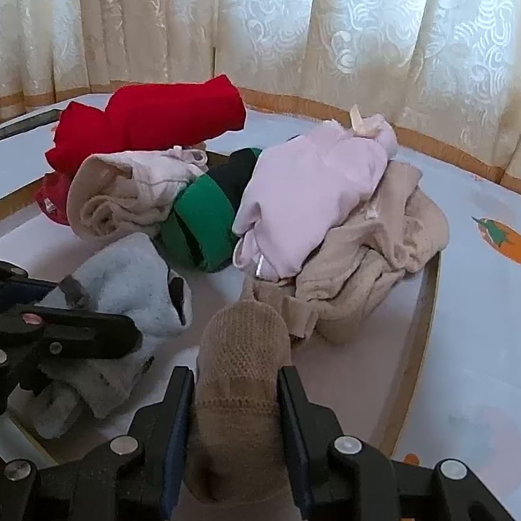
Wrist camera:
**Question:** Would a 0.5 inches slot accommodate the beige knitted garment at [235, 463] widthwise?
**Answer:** No

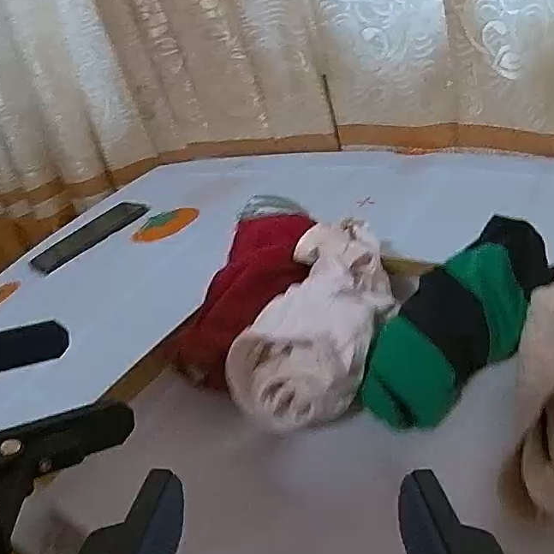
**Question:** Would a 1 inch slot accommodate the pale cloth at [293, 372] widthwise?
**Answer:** No

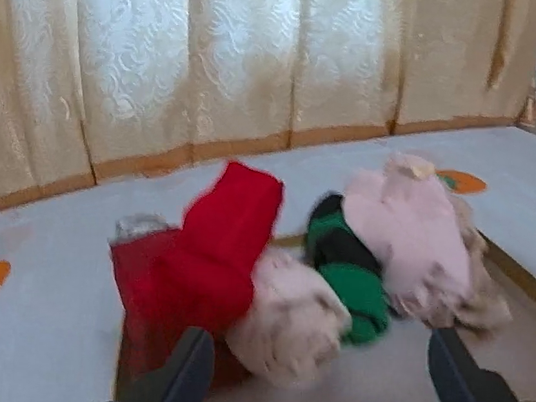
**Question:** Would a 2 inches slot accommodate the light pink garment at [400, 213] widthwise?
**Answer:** No

